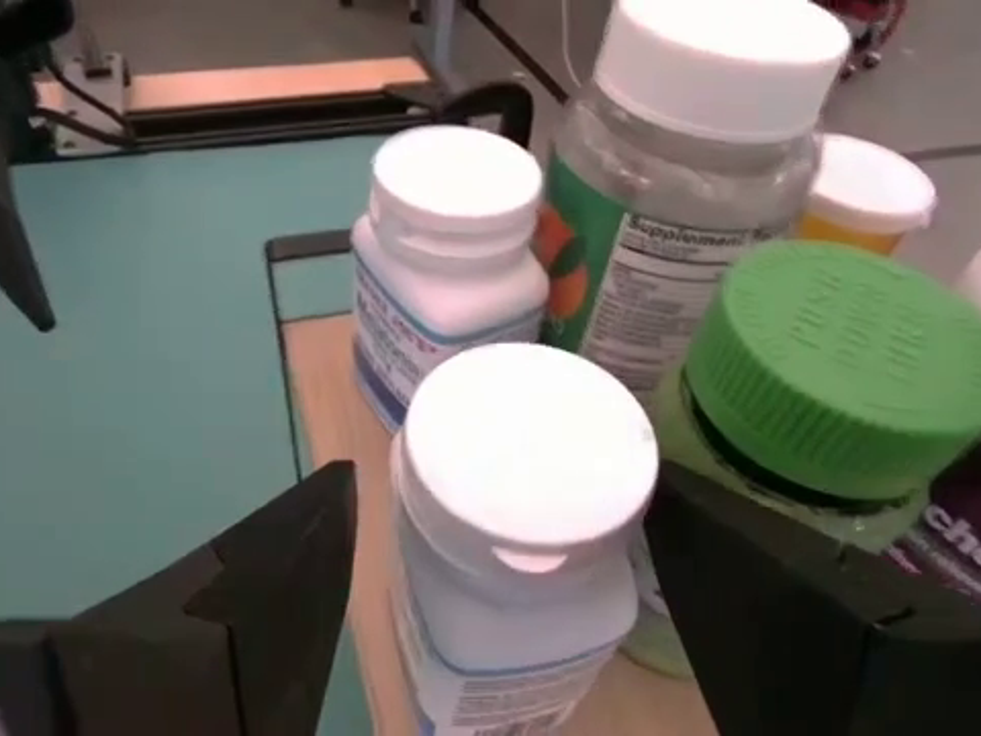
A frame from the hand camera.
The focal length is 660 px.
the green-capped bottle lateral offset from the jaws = 1.9 in right
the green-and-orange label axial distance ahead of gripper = 2.5 in
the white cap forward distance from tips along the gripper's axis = 4.0 in
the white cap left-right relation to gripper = right
